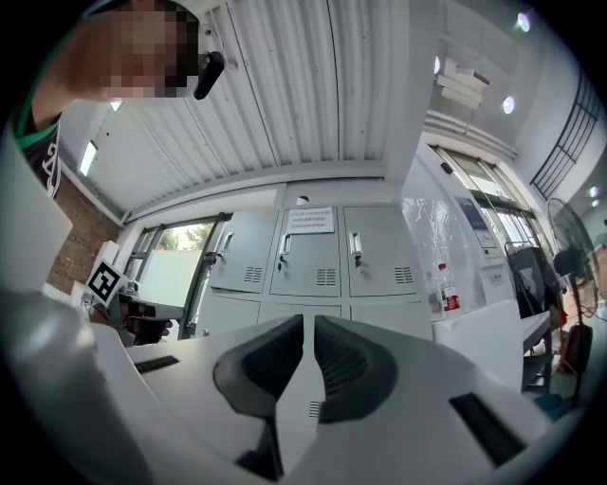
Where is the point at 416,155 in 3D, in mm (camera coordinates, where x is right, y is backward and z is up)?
(1654, -1617, 1348)

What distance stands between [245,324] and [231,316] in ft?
0.219

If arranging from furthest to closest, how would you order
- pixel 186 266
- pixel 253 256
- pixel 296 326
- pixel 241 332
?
pixel 186 266 > pixel 253 256 > pixel 296 326 > pixel 241 332

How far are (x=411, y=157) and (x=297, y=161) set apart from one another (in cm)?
121.6

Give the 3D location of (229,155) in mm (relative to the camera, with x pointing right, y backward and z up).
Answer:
(-938, -1448, 1093)

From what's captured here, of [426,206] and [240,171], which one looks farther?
[240,171]

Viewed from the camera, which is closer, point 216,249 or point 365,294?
point 365,294

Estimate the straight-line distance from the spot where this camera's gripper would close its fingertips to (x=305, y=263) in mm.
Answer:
445

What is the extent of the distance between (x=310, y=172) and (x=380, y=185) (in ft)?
2.520

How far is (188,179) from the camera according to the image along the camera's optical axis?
1699mm

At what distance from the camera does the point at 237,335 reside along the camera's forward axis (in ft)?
0.219

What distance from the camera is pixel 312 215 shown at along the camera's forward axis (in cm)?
66.8

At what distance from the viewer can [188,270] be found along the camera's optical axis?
159.2 cm

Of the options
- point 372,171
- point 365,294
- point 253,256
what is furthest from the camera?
point 372,171

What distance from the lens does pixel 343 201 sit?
51.72 inches

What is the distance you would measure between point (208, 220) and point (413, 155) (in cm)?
274.2

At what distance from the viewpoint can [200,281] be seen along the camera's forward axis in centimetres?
144.8

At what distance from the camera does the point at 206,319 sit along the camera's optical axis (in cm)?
48.2

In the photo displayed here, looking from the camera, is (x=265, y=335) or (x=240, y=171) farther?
(x=240, y=171)

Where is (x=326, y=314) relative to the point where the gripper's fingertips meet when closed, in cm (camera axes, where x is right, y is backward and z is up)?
(7.5, -34.1, -17.5)

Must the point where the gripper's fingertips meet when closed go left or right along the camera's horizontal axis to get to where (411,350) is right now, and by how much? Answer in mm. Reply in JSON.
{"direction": "right", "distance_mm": 55}

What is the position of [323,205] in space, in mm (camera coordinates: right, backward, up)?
(87, -694, 202)

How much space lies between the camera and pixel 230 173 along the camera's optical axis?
167.1 cm

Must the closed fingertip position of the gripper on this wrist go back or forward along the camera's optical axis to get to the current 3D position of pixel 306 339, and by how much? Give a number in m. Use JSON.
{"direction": "forward", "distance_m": 0.309}

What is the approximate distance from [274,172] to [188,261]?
1673mm

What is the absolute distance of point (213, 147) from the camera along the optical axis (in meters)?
1.332

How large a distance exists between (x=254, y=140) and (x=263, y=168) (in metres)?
0.358
